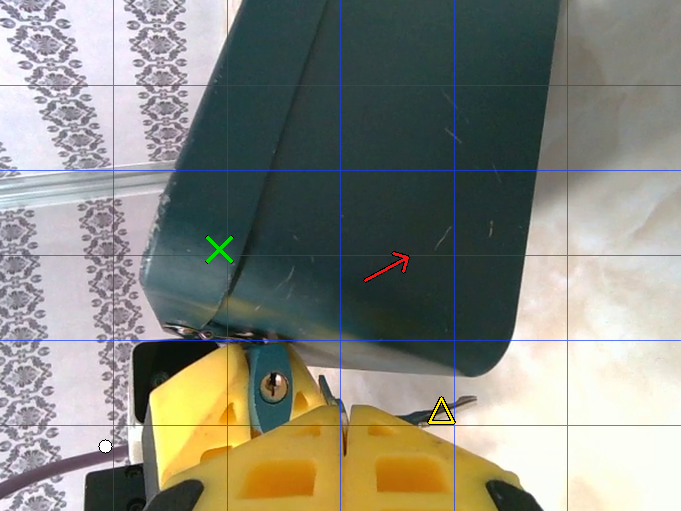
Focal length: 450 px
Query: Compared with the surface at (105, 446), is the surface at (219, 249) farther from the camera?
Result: No
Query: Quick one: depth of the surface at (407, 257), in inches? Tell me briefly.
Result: 3.7 inches.
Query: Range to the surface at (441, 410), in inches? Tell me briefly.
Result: It's about 9.4 inches away.
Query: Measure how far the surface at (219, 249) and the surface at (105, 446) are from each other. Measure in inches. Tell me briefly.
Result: 27.5 inches
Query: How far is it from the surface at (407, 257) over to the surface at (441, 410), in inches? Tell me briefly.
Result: Looks like 6.8 inches.
